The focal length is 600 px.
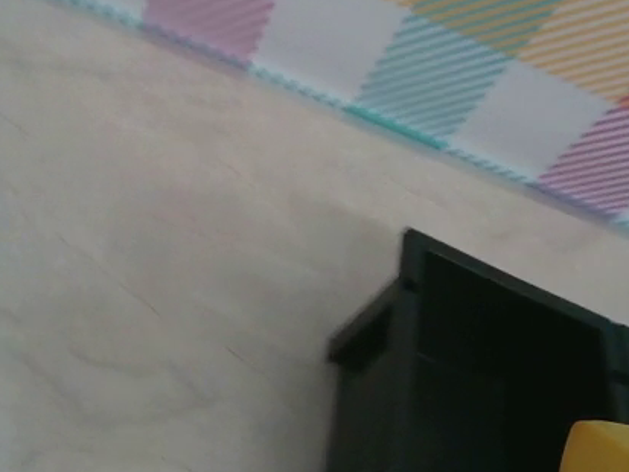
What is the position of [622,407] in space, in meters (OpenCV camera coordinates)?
(0.137, 0.077, 0.281)

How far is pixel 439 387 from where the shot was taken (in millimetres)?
334

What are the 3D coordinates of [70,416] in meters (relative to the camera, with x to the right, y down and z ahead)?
(-0.105, 0.078, 0.249)

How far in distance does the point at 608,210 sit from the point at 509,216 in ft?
0.48

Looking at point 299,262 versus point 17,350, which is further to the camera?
point 299,262

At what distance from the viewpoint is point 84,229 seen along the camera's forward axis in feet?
1.00

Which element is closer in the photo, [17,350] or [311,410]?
[17,350]

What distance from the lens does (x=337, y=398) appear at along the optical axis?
30.8cm

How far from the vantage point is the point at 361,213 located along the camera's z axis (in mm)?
400

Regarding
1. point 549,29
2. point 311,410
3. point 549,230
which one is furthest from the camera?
point 549,230

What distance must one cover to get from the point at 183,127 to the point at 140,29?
108mm

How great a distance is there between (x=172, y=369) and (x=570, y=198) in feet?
1.32

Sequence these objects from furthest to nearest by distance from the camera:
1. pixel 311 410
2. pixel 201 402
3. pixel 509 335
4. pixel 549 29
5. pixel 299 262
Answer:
pixel 549 29, pixel 299 262, pixel 509 335, pixel 311 410, pixel 201 402

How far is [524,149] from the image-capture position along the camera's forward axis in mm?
505

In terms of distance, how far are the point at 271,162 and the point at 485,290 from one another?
16.0 cm

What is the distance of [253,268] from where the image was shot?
13.22 inches

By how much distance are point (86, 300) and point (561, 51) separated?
363 mm

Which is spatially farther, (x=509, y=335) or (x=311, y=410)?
(x=509, y=335)

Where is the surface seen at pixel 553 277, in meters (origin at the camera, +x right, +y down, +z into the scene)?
(0.169, 0.030, 0.443)

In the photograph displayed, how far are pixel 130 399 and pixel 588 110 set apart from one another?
1.301 feet

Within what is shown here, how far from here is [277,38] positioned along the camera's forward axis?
0.44m

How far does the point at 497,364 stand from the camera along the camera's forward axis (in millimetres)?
345

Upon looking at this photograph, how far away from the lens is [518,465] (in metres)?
0.32
